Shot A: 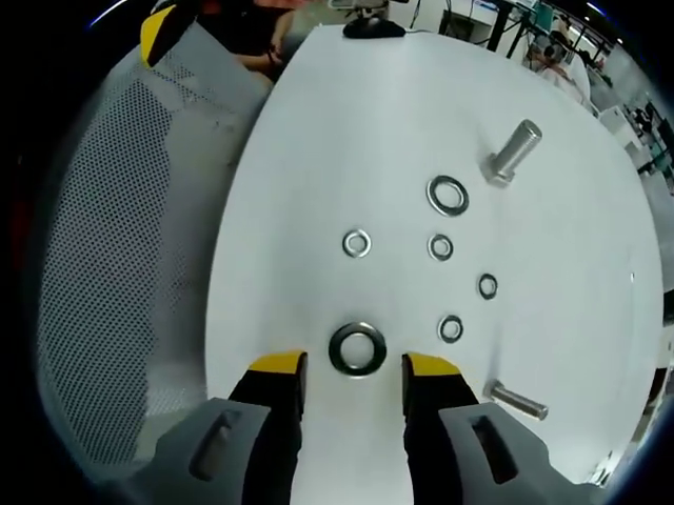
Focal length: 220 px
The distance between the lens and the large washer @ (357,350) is thirteen centimetres.
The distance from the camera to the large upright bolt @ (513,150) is twelve centimetres.
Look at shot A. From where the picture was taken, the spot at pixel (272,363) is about nine centimetres away.
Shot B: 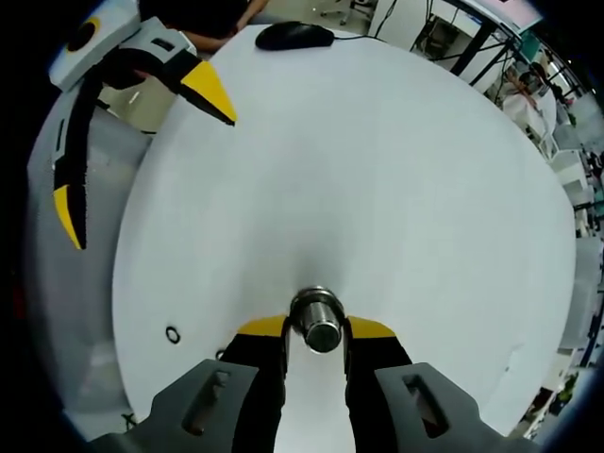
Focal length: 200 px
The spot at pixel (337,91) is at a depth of eighteen centimetres.
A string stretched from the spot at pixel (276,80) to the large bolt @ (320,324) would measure twenty-four centimetres.
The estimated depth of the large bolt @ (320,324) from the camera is nine centimetres.
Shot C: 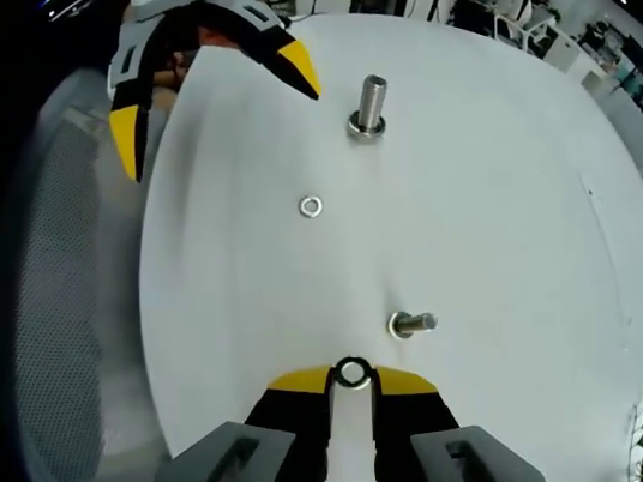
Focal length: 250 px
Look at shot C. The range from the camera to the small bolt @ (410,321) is fourteen centimetres.
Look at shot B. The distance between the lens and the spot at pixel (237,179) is sixteen centimetres.
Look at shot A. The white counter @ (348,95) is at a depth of nineteen centimetres.
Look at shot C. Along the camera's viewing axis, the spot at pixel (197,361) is sixteen centimetres out.
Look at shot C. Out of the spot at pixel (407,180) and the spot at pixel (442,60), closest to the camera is the spot at pixel (407,180).
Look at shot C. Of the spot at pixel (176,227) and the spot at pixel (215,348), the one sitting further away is the spot at pixel (176,227).
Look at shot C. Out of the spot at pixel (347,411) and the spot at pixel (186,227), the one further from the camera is the spot at pixel (186,227).
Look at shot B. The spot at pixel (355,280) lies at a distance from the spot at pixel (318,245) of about four centimetres.
